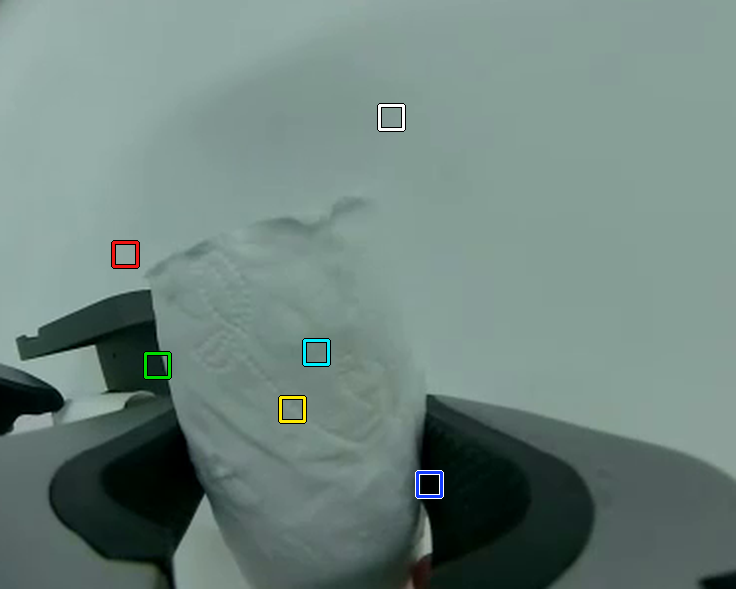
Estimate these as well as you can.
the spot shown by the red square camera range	24 cm
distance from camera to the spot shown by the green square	24 cm
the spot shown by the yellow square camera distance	8 cm
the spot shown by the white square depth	22 cm
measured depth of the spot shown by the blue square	10 cm
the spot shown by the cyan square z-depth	8 cm
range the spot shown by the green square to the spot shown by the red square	12 cm
